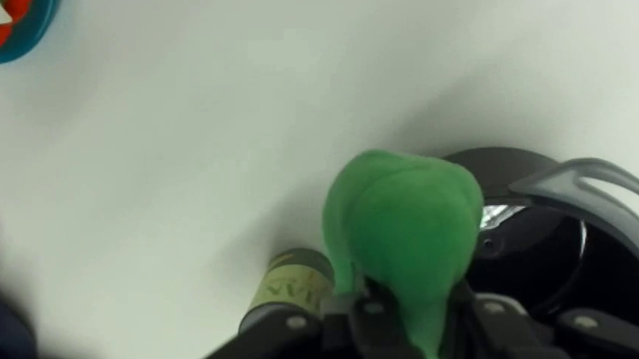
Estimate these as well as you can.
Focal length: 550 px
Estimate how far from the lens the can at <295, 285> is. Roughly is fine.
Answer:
Roughly 27 centimetres
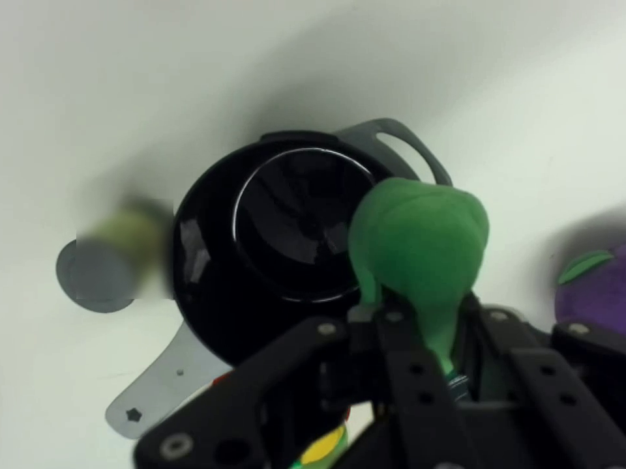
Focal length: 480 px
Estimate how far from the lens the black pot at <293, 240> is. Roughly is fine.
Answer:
Roughly 29 centimetres
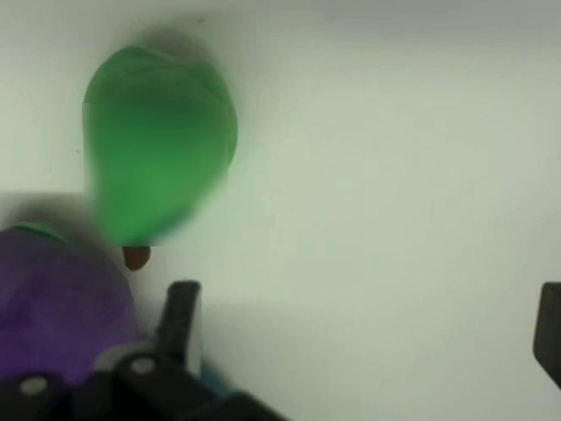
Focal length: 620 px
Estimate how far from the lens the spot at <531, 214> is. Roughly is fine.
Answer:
Roughly 30 centimetres
